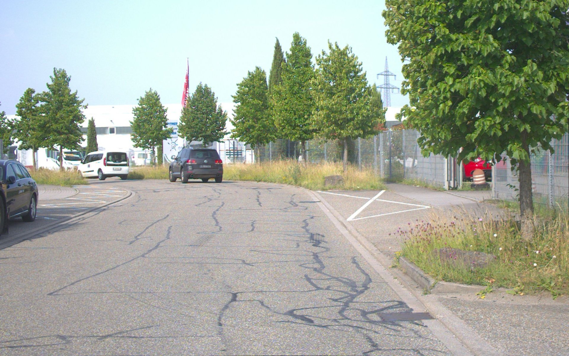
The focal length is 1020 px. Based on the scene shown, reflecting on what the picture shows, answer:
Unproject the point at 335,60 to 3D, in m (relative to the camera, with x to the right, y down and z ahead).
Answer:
(1.98, -4.18, 37.56)

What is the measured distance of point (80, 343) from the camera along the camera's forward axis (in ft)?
28.1

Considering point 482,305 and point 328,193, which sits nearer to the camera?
point 482,305

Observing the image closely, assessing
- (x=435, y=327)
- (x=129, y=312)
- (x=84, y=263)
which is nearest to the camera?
(x=435, y=327)

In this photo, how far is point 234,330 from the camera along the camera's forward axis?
9.06m

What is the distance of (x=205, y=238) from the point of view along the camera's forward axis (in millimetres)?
18442

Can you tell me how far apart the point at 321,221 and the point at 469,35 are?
1175 centimetres

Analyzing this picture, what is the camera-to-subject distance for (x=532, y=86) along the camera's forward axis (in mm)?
10433

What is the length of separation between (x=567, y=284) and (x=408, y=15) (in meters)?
3.84

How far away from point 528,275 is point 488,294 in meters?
0.61

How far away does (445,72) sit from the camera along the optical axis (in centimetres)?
1279

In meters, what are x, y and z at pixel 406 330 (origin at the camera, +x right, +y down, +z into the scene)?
(1.12, 1.41, 9.21)

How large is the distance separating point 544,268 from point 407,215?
1280 cm

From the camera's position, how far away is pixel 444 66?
11205 mm

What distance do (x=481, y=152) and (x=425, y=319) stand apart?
8.89 ft

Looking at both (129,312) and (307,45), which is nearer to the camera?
(129,312)

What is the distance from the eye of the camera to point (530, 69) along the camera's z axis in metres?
11.3

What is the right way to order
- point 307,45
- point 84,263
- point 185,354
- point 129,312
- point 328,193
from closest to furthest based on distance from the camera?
point 185,354, point 129,312, point 84,263, point 328,193, point 307,45

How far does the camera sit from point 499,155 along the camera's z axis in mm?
11201

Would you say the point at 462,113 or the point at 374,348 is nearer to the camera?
the point at 374,348

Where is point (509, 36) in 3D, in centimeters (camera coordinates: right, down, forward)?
(244, -148, 1093)

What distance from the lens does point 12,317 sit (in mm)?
10060

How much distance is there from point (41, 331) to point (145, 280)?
3.45 metres
